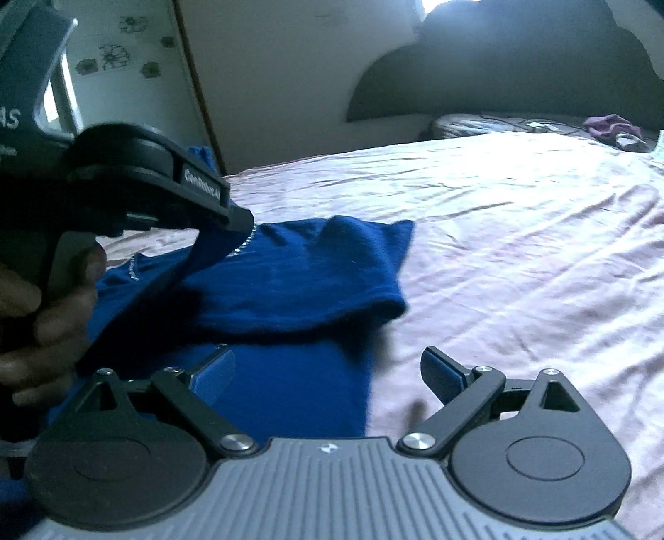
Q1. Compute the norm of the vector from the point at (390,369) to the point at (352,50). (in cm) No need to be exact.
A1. Estimated: 150cm.

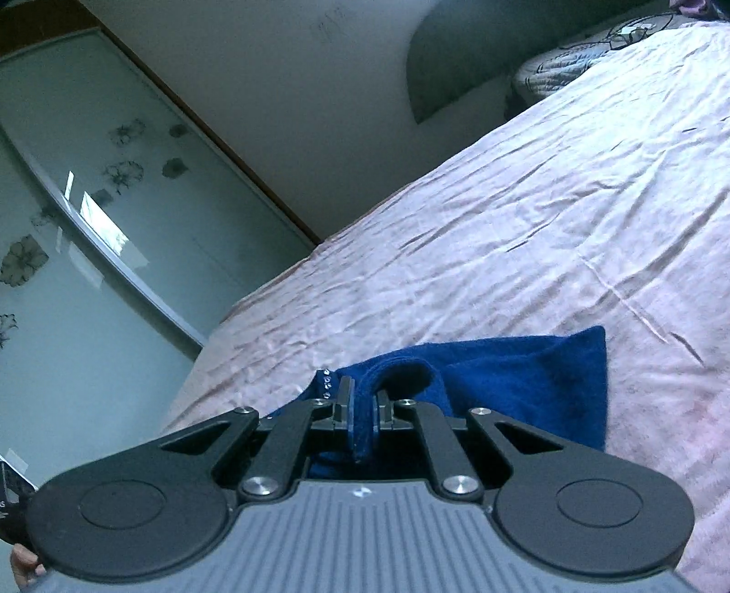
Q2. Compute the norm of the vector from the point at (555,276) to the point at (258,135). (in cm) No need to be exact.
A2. Estimated: 154cm.

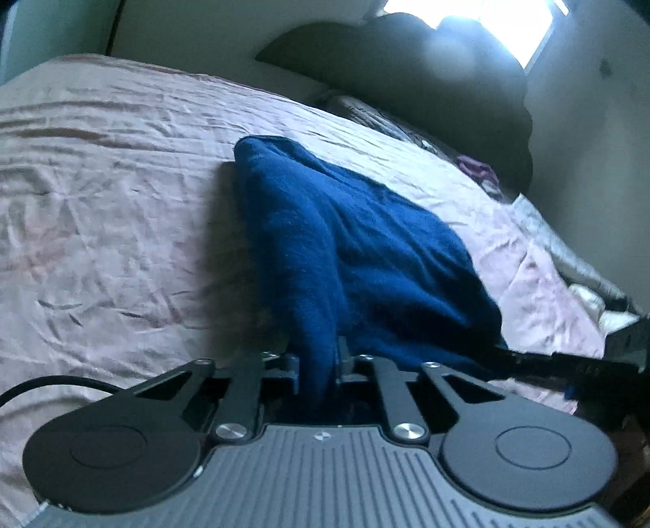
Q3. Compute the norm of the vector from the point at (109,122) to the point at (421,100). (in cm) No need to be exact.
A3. Estimated: 162cm.

